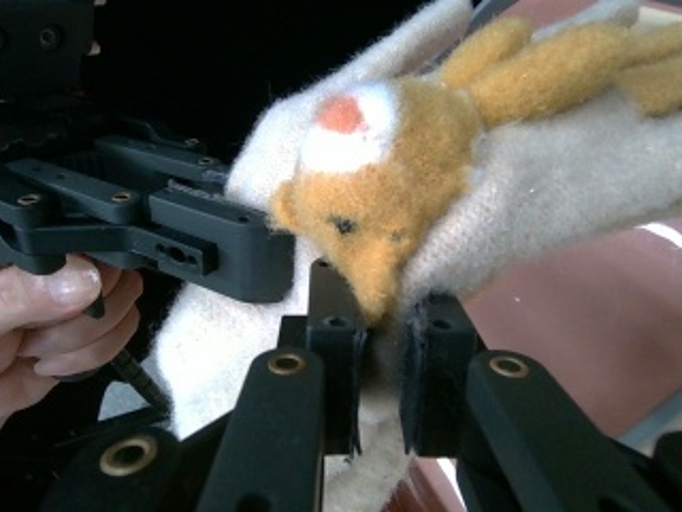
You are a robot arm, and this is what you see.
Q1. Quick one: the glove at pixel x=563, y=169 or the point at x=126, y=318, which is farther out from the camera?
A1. point at x=126, y=318

